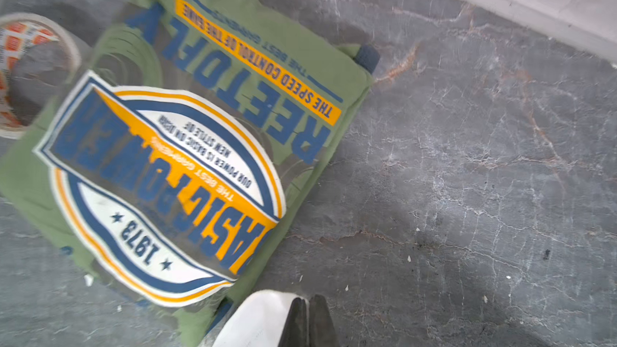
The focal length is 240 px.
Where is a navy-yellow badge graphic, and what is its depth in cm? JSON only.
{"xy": [167, 189], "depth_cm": 17.0}
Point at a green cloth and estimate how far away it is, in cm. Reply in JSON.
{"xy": [194, 37], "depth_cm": 17.7}
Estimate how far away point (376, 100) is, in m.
0.21
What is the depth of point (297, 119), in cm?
17.2
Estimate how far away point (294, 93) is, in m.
0.17
